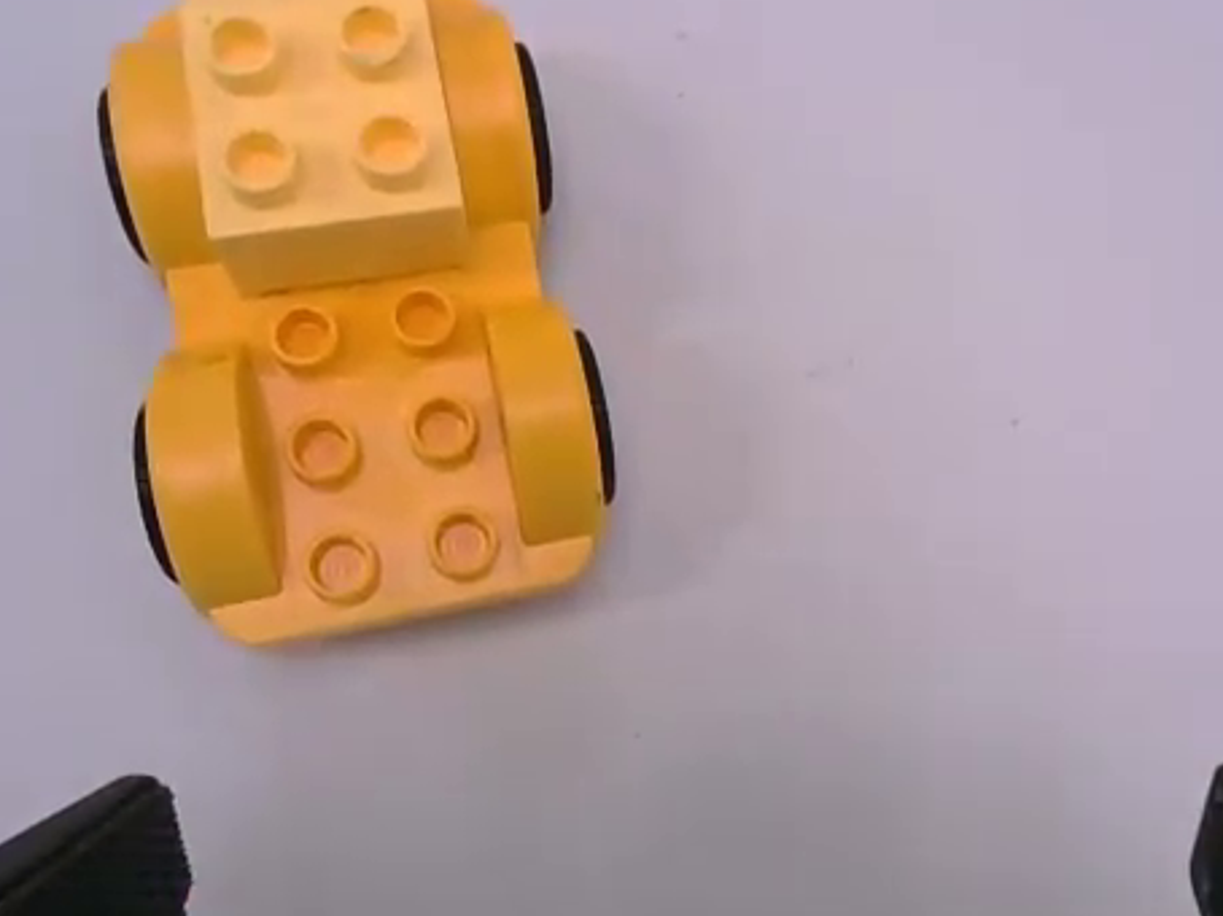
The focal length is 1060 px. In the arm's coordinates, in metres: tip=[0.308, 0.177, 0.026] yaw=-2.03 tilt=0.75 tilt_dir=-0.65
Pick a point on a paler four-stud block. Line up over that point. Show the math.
Paler four-stud block: pixel (329, 133)
Where the gripper would land: (611, 799)
Offset right in the image ≈ -0.043 m
Offset up in the image ≈ 0.084 m
Image right, in the arm's axes = (cos(yaw), sin(yaw)) = (cos(-2.03), sin(-2.03)) = (-0.443, -0.896)
Image up, in the arm's axes = (-sin(yaw), cos(yaw)) = (0.896, -0.443)
Move = offset right * image right + offset up * image up = -0.043 * (-0.443, -0.896) + 0.084 * (0.896, -0.443) = (0.094, 0.001) m
Target = tip + move = (0.308, 0.177) + (0.094, 0.001) = (0.402, 0.178) m
Length of the move = sqrt(0.094^2 + 0.001^2) = 0.094 m
Lined up before moving (within 0.02 m)? 0.094 >= 0.02, so no
